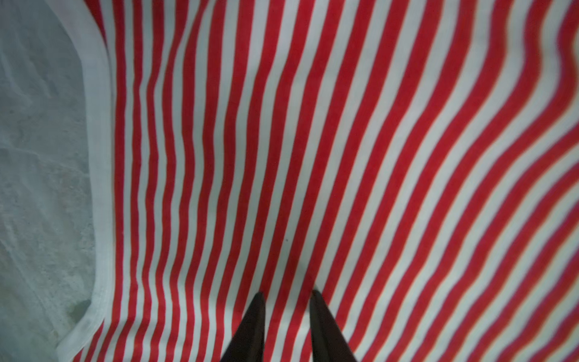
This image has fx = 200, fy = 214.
**Question:** More than 4.7 in between the camera and pixel (275, 77)?
(A) Yes (B) No
**Answer:** B

**Question:** From the camera's viewpoint, is pixel (108, 224) closer in than pixel (357, 113)?
(A) Yes (B) No
**Answer:** B

**Question:** Give me the direct distance from pixel (108, 224) to pixel (190, 313).
(A) 2.6 in (B) 1.3 in
**Answer:** A

